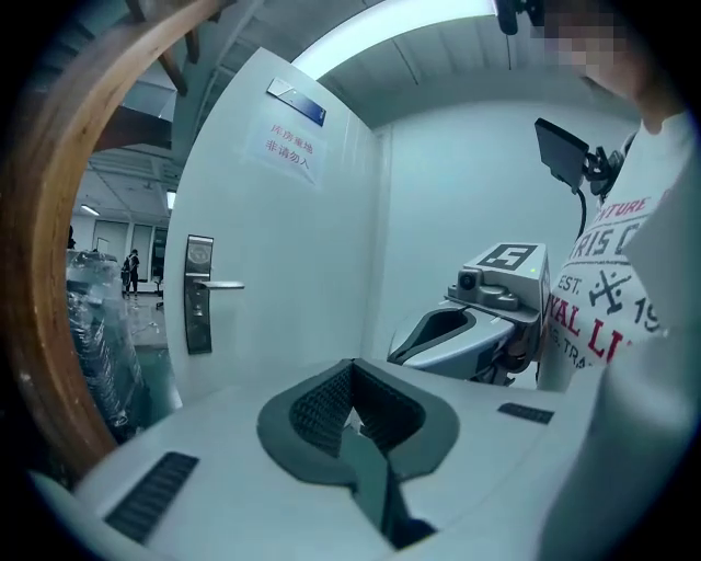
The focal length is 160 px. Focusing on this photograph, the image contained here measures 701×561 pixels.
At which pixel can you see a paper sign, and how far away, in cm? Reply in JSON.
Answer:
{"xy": [290, 146], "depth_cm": 50.8}

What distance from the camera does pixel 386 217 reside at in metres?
0.925

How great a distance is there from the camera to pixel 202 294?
373mm

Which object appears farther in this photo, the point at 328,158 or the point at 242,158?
the point at 328,158

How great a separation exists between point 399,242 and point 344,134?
656 millimetres

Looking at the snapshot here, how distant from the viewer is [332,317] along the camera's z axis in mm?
770

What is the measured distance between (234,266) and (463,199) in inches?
41.13

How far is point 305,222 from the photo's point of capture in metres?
0.611

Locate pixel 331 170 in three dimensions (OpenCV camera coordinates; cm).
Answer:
(-8.9, -50.1, 66.8)

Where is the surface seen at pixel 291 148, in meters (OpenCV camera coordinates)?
(-0.226, -0.506, 0.514)

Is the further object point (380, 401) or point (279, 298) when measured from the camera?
point (279, 298)

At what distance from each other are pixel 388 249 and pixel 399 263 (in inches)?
4.13

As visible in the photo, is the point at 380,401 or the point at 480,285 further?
the point at 480,285

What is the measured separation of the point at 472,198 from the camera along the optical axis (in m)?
0.686

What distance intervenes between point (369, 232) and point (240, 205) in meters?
0.664

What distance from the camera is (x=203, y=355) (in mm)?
379

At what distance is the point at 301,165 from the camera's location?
0.559 meters

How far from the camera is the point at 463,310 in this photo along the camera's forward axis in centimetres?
13.7
